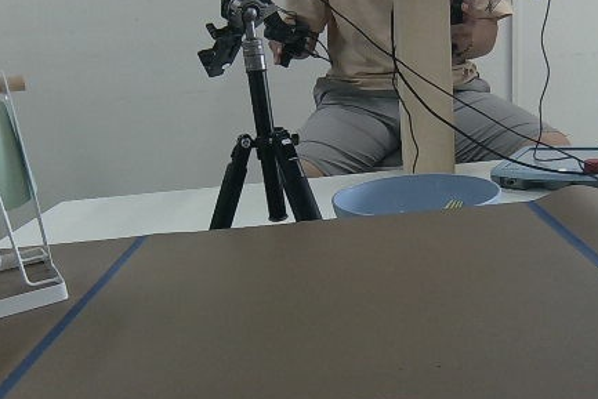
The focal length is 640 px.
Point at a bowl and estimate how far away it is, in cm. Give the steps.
Pixel: (423, 192)
Edge pixels: (332, 200), (496, 185)
Apparent span = √((496 - 332)² + (200 - 185)²) = 165 px
True span ≈ 19.7 cm
Depth = focal length · true span / apparent span = 640 · 19.7 / 165 = 76.4 cm
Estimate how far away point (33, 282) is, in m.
0.533
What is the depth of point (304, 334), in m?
0.417
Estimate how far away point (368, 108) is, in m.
1.567
